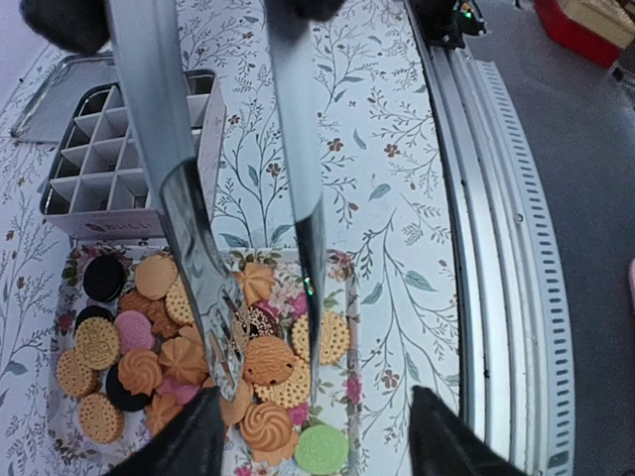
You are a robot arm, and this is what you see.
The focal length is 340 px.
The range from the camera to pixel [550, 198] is 344 millimeters.
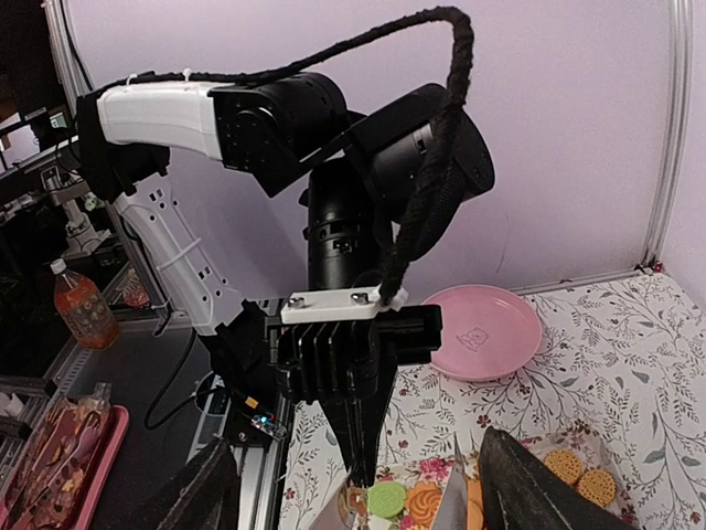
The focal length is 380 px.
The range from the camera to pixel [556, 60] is 459 millimeters.
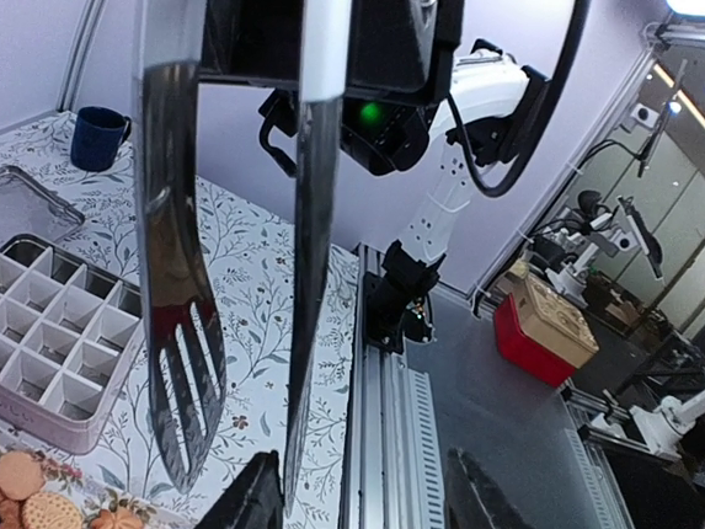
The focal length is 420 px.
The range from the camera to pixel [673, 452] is 748 millimeters.
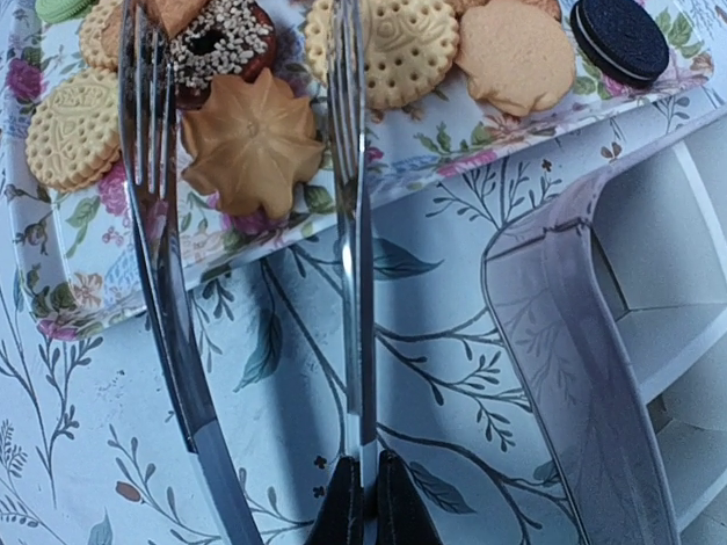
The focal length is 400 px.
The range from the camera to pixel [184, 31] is 102 millimeters.
